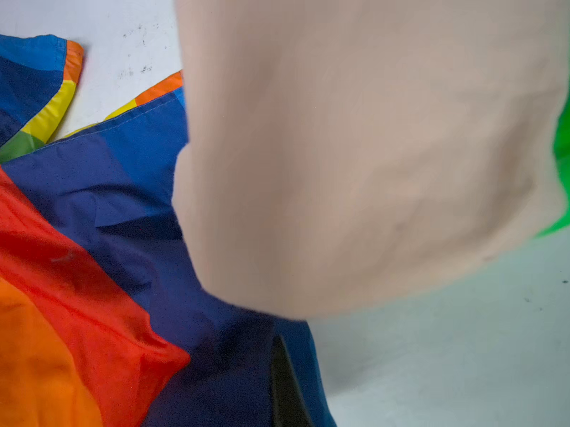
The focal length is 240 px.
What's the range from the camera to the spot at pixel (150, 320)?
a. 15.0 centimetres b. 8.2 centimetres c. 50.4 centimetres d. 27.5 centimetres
a.
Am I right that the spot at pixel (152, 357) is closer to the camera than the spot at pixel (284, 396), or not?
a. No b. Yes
a.
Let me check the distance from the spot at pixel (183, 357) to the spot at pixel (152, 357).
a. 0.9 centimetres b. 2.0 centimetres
b.
